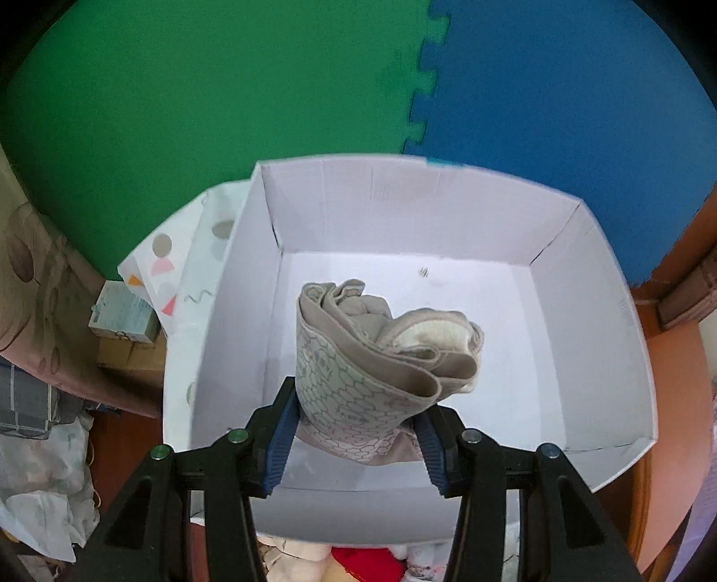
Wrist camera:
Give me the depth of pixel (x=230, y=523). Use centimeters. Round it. Somewhere near 4 cm.
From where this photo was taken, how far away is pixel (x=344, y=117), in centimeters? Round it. I'd estimate 28 cm.
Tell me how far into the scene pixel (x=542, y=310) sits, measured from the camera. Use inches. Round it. Maybe 10 in.
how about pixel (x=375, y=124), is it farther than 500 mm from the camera nope
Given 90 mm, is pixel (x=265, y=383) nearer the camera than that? nope
